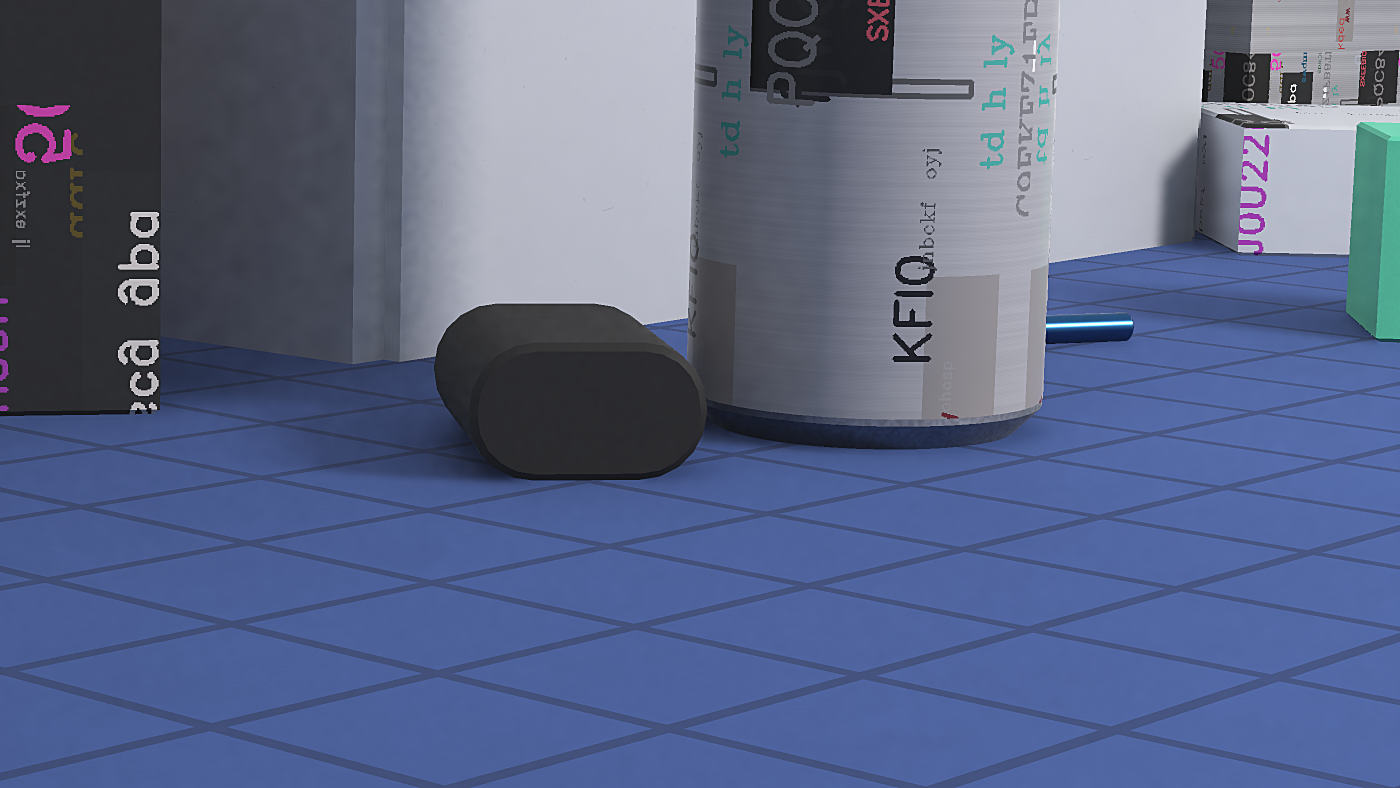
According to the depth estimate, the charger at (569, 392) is 446 millimetres from the camera.
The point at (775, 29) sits 471 millimetres from the camera.
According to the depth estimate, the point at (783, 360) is 477 millimetres from the camera.
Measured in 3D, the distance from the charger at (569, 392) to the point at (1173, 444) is 98 millimetres.
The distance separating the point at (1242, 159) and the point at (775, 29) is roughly 289 millimetres.
